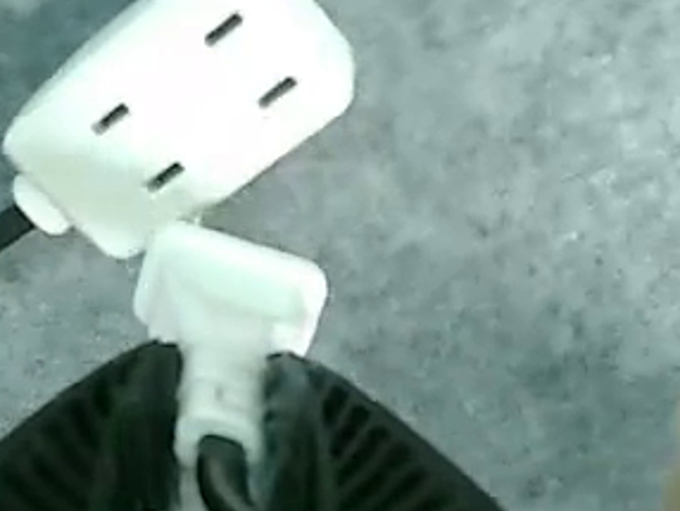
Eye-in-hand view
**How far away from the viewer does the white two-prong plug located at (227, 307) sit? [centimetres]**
14.6 cm

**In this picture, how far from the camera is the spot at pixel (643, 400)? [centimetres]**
20.0 cm

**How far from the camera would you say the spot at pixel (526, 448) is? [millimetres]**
204 mm

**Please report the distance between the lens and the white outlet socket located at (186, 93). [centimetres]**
15.3 cm

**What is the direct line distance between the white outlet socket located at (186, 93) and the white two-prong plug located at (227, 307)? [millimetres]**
32 mm

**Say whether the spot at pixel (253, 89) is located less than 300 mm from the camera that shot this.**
yes

